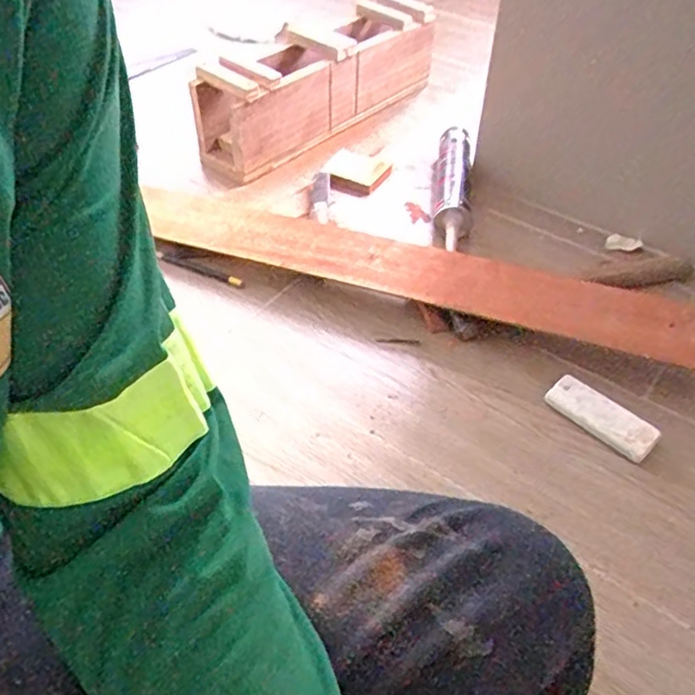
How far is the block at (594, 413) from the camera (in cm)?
61.3
